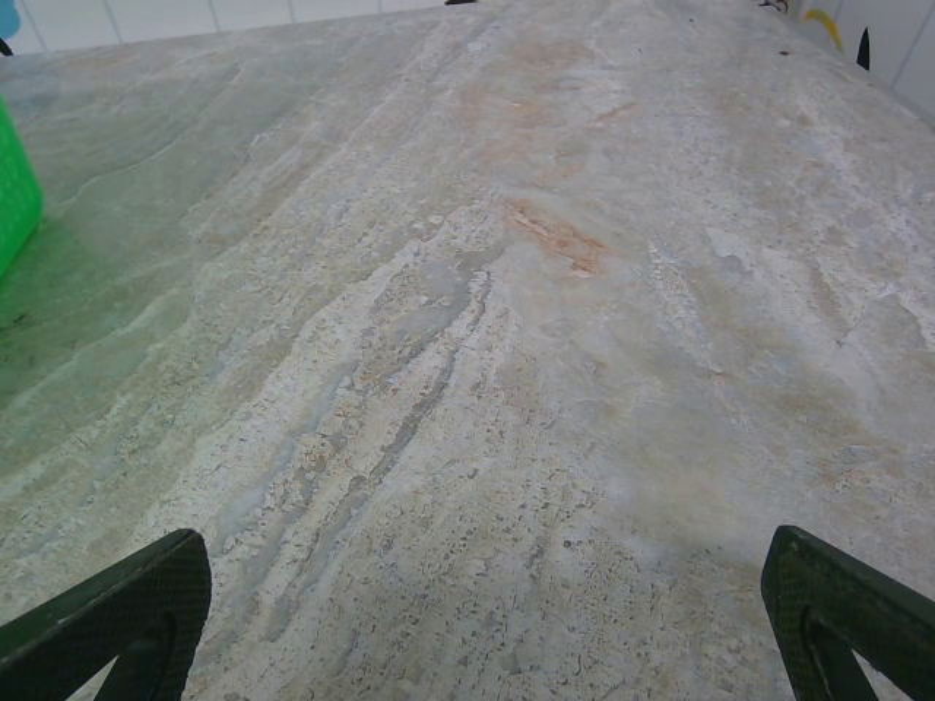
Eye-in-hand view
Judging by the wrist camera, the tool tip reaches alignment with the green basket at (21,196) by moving up.
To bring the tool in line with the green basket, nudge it left.
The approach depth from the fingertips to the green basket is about 165mm.
